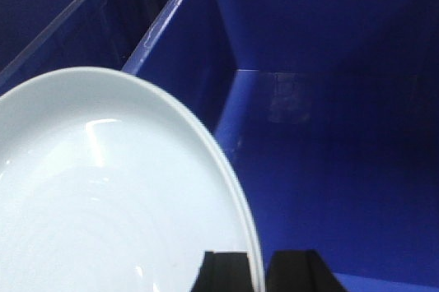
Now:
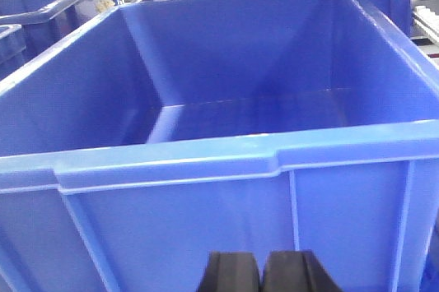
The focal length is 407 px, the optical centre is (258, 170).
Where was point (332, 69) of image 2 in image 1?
[425, 58]
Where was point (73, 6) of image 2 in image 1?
out of view
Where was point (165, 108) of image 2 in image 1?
[239, 71]
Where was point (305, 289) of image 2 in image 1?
on the gripper
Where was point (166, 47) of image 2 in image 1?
[249, 10]
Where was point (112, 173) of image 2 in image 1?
hidden
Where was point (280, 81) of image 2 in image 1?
[364, 60]
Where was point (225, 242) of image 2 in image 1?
out of view
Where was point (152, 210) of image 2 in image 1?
out of view
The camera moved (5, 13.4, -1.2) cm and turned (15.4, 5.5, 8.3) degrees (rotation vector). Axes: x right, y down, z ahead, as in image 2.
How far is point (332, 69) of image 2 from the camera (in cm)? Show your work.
Match in image 1: (425, 58)
Lens distortion: small
With the camera's turn undone = (425, 58) rotated by (-15.4, -5.5, -8.3) degrees = (366, 153)
Parallax in y = 153 - 69 = 84 px
Pixels from centre = 153 - 170 = -17 px
Depth = (focal length × move down - pixels from centre × move ahead) / parallax = (407 × 13.4 - (-17) × (-1.2)) / 84 = (5453.8 - 20.4) / 84 = 5433.4 / 84 = 64.7 cm
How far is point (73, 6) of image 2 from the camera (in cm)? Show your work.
Match in image 1: out of view, so can't triangulate
Estimated depth ≈ 74.3 cm
